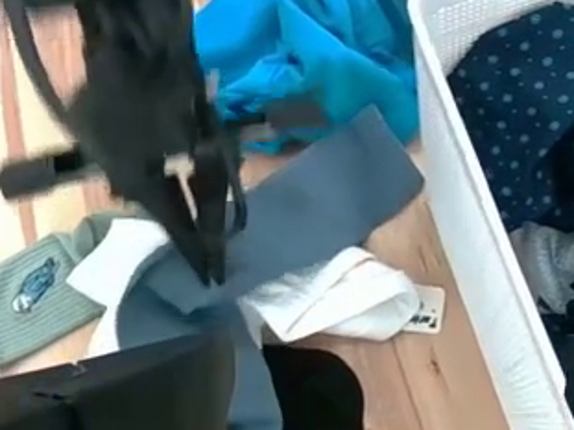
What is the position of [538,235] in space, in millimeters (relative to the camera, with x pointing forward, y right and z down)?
(379, 165, 13)

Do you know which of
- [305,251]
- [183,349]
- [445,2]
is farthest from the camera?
[305,251]

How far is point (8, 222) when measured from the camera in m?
0.533

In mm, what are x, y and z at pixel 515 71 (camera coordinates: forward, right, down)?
(332, 129, -81)

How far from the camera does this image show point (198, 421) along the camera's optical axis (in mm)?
94

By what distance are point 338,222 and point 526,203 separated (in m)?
0.137

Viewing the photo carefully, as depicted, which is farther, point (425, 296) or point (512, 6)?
point (425, 296)

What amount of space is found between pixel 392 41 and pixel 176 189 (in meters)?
0.248

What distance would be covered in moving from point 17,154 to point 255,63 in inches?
8.90

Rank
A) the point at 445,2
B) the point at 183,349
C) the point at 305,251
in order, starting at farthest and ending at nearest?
1. the point at 305,251
2. the point at 445,2
3. the point at 183,349

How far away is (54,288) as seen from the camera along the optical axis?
49.9 centimetres

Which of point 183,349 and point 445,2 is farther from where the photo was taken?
point 445,2

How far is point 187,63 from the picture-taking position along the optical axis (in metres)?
0.297

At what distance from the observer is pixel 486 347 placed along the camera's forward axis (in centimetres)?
39.4

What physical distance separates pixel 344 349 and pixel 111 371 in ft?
1.261

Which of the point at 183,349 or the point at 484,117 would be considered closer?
the point at 183,349

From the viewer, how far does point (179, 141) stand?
0.316 m

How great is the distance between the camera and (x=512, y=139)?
334 millimetres

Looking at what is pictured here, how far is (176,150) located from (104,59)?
56 millimetres

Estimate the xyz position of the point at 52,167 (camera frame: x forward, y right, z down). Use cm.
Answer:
(33.7, -12.5, -2.5)

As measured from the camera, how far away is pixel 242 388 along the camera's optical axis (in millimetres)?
409

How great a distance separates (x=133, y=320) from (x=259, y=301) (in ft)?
0.273

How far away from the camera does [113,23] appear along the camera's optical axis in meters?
0.309
